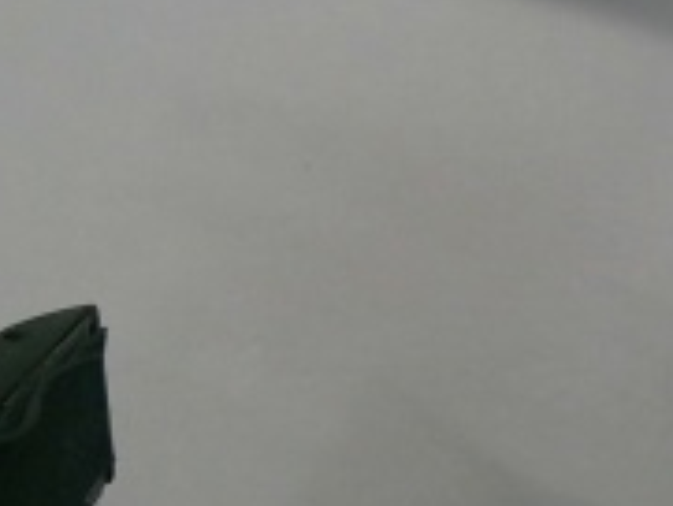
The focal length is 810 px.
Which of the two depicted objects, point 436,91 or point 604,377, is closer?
point 604,377

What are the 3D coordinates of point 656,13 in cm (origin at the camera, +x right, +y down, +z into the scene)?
(7.9, -5.9, 20.0)

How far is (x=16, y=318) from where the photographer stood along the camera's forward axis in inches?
6.13

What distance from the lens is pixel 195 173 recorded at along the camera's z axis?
0.573 ft

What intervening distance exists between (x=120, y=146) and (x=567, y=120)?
0.098m

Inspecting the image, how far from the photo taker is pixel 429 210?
16.7 cm

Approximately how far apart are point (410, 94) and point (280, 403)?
0.080m

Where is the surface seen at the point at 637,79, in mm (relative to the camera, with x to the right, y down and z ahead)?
(70, -40, 187)

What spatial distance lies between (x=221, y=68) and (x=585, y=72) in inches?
3.33

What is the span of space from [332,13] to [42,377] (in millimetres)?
143

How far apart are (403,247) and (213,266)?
1.49 inches

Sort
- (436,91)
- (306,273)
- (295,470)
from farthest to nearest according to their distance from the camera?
1. (436,91)
2. (306,273)
3. (295,470)

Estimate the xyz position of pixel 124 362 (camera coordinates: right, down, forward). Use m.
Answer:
(-0.039, 0.020, 0.149)

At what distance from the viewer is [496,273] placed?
0.517 feet

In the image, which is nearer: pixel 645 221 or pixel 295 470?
pixel 295 470

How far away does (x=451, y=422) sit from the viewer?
14.0cm

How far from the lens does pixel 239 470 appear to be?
5.38 inches

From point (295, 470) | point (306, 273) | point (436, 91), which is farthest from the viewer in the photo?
point (436, 91)

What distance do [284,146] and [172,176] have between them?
25mm

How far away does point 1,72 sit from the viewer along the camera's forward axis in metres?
0.194

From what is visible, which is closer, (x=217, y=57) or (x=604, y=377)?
(x=604, y=377)

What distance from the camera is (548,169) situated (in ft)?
0.566

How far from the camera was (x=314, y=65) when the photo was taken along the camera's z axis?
19.2 cm
